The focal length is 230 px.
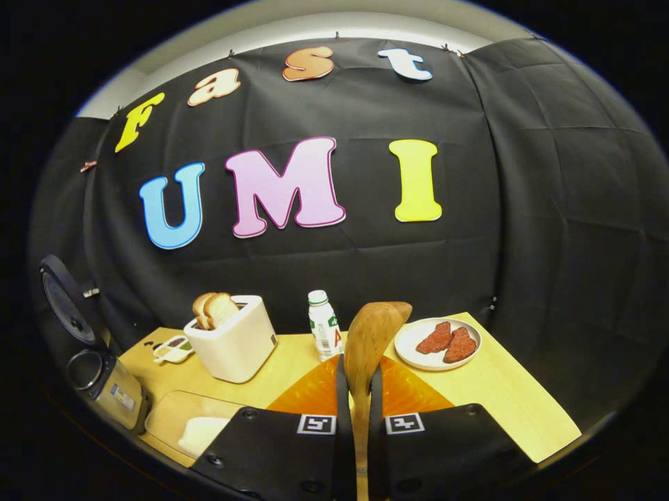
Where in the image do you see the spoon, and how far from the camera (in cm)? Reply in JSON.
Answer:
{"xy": [370, 341], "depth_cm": 10.9}

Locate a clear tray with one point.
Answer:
(192, 421)

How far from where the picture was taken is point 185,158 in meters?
0.616

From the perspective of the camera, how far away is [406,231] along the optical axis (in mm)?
684

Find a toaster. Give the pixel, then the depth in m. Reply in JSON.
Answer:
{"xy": [232, 345], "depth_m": 0.391}

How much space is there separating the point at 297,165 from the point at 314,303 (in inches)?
18.83

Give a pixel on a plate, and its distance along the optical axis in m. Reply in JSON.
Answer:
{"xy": [437, 343], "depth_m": 0.436}

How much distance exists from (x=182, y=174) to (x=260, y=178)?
316 mm

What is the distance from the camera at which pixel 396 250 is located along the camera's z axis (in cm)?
69.2

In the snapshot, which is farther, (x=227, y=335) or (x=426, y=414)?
(x=227, y=335)

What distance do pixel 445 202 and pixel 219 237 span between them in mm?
769

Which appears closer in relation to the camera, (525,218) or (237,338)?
(237,338)

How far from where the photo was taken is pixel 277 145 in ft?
2.091

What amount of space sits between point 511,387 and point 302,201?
0.754 metres

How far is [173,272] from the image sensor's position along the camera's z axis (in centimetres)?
67.9

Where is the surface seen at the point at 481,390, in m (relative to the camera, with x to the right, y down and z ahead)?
(0.258, 0.291, 0.261)

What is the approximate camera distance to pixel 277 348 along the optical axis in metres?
0.552

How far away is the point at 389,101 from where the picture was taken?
0.620 m

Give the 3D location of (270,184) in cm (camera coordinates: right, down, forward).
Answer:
(-20.4, -23.4, 65.7)

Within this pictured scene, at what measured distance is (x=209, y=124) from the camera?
0.603 meters

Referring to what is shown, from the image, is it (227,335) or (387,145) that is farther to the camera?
(387,145)

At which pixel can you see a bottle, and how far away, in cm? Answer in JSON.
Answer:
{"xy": [324, 334], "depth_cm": 43.2}
